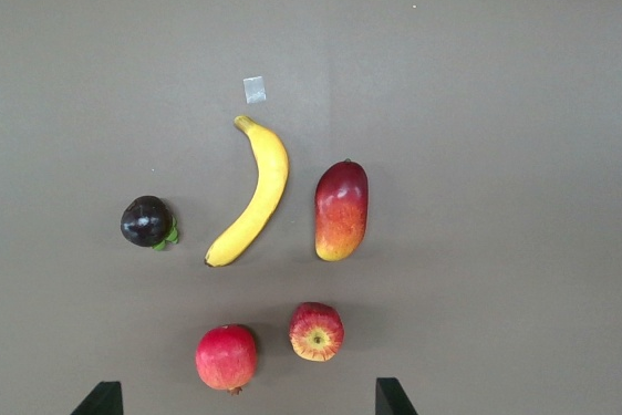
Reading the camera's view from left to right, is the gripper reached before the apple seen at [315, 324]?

yes

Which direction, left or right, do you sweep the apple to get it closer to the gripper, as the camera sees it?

left

